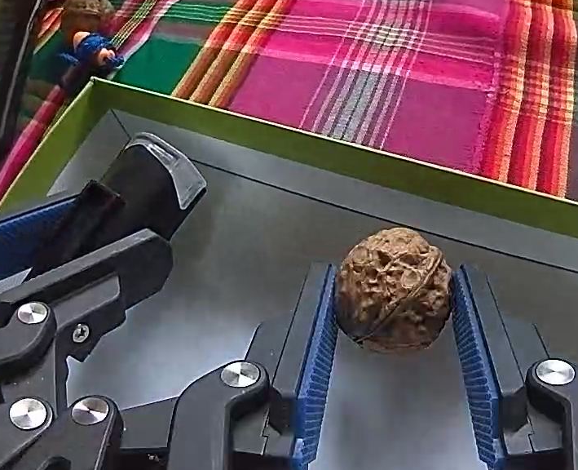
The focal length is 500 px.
closest to lens, the surface at (268, 103) or the surface at (77, 263) = the surface at (77, 263)
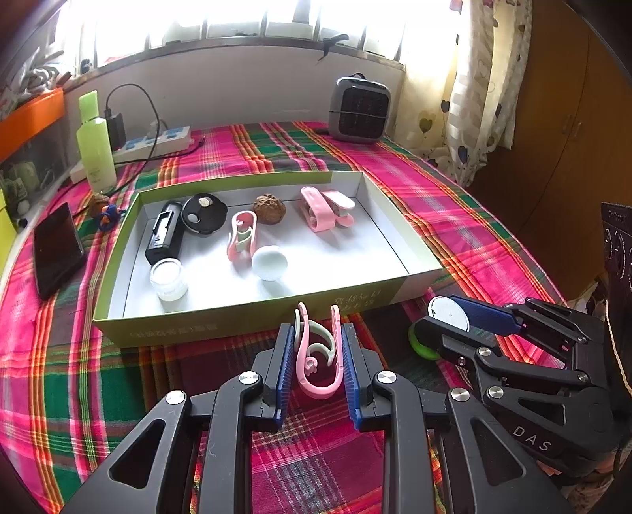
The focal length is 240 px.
closest to lens, the surface at (243, 354) or the surface at (483, 132) = the surface at (243, 354)
